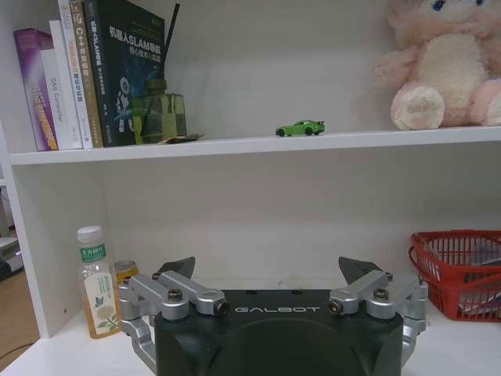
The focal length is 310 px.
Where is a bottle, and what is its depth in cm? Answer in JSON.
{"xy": [96, 273], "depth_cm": 54.6}
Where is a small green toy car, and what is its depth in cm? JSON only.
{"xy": [307, 127], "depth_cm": 49.4}
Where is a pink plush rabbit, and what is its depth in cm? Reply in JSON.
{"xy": [446, 64], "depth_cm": 49.7}
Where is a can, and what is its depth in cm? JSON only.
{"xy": [126, 269], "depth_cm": 64.7}
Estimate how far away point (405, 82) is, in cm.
53.6
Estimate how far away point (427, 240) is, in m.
0.680
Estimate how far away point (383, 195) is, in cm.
68.1
